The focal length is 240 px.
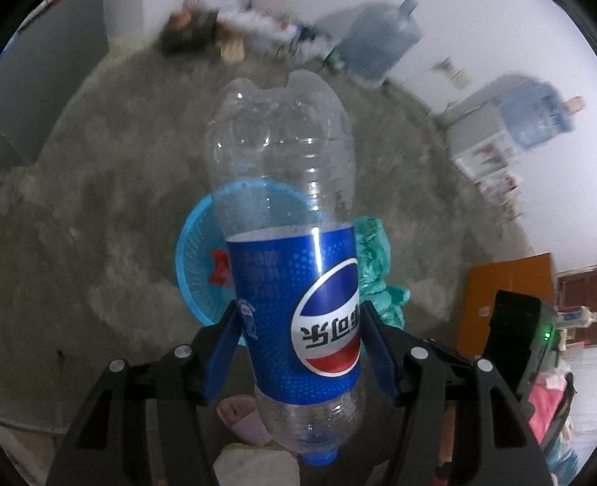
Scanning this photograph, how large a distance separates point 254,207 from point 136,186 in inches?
21.39

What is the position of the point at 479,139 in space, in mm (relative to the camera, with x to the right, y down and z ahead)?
(912, -528, 859)

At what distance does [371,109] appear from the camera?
83.5 centimetres

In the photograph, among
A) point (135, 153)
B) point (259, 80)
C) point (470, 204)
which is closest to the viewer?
point (135, 153)

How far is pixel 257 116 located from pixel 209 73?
2.504 feet

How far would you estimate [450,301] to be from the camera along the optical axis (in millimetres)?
795

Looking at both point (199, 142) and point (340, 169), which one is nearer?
point (340, 169)

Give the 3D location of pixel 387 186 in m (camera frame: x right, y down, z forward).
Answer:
(0.307, -0.194, 0.766)

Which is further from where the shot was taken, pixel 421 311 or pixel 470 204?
pixel 470 204

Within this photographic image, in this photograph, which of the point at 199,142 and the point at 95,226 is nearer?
the point at 95,226

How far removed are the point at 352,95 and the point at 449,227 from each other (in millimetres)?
679

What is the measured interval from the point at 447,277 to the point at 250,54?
1148mm

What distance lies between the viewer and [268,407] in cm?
9.3

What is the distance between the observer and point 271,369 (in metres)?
0.09

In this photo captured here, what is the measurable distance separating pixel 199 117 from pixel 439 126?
1.21 metres

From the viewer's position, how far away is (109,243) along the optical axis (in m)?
0.42

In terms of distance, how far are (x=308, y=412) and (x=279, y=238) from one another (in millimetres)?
78

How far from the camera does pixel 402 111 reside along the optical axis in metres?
0.93

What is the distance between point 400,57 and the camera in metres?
0.71

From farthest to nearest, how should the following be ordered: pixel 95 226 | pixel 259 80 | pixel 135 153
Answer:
pixel 259 80
pixel 135 153
pixel 95 226

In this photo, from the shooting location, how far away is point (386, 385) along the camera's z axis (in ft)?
0.22

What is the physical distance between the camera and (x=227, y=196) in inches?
3.60

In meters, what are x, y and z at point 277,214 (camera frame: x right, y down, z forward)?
(-0.008, -0.011, 0.087)
